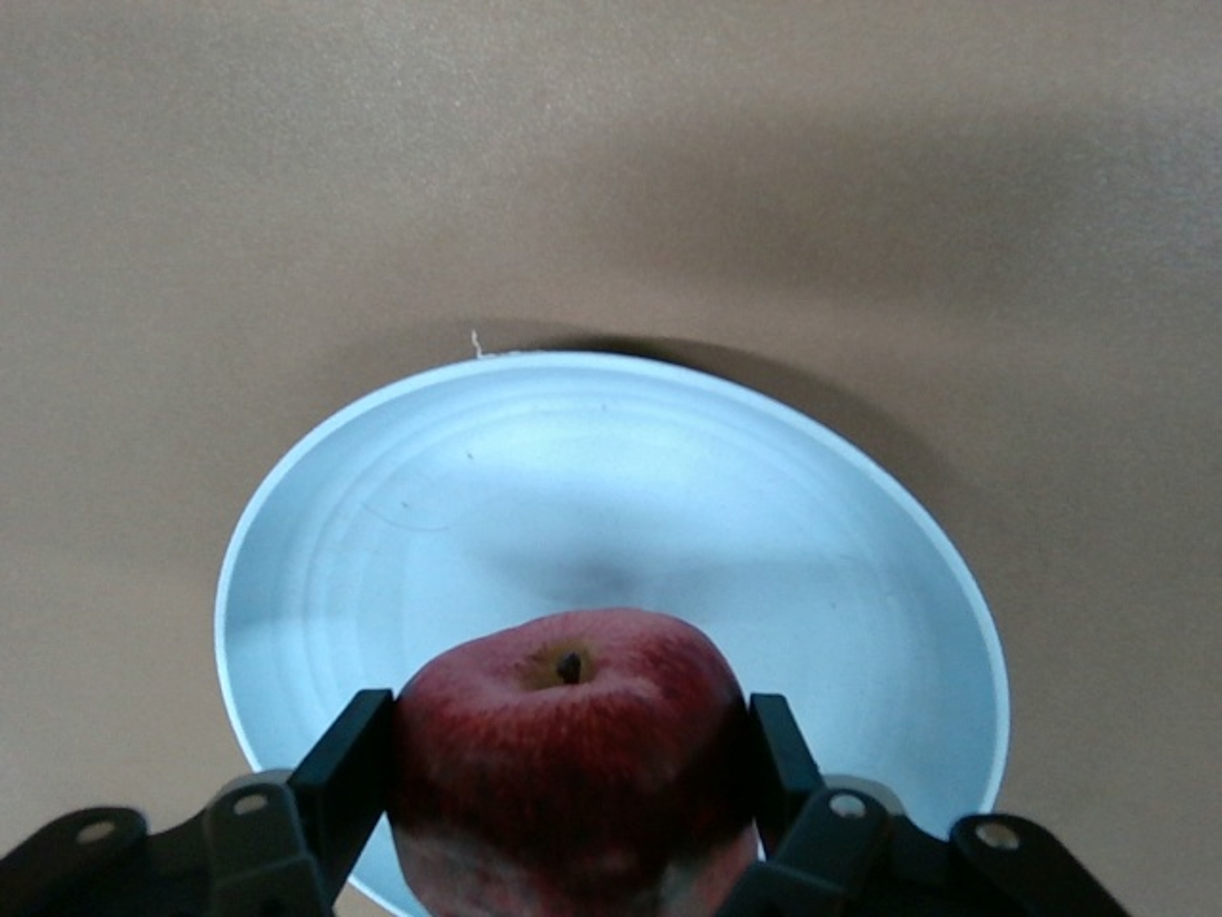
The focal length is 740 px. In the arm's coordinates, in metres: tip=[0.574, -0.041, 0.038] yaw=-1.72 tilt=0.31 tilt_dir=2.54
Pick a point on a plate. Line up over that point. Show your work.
Plate: pixel (611, 509)
Spot straight below the gripper: (599, 640)
Offset right in the image ≈ 0.006 m
Offset up in the image ≈ 0.042 m
Image right, in the arm's axes = (cos(yaw), sin(yaw)) = (cos(-1.72), sin(-1.72)) = (-0.149, -0.989)
Image up, in the arm's axes = (-sin(yaw), cos(yaw)) = (0.989, -0.149)
Move = offset right · image right + offset up · image up = 0.006 · (-0.149, -0.989) + 0.042 · (0.989, -0.149) = (0.041, -0.012) m
Target = tip + move = (0.574, -0.041) + (0.041, -0.012) = (0.615, -0.053) m
Distance to move = √(0.041² + (-0.012)²) = 0.043 m
Lined up already (within 0.02 m)? 0.043 ≥ 0.02, so no
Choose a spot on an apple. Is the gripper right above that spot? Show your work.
Apple: pixel (568, 755)
Spot straight below the gripper: (599, 640)
Offset right in the image ≈ 0.007 m (measured parallel to the ground, though from here the point appears left of the landing spot)
Offset up in the image ≈ 0.026 m (measured parallel to the ground, though from here the point appears below the landing spot)
Image right, in the arm's axes = (cos(yaw), sin(yaw)) = (cos(-1.72), sin(-1.72)) = (-0.149, -0.989)
Image up, in the arm's axes = (-sin(yaw), cos(yaw)) = (0.989, -0.149)
Move = offset right · image right + offset up · image up = 0.007 · (-0.149, -0.989) + 0.026 · (0.989, -0.149) = (0.025, -0.011) m
Target = tip + move = (0.574, -0.041) + (0.025, -0.011) = (0.599, -0.052) m
Distance to move = √(0.025² + (-0.011)²) = 0.027 m
Lined up (within 0.02 m)? 0.027 ≥ 0.02, so no
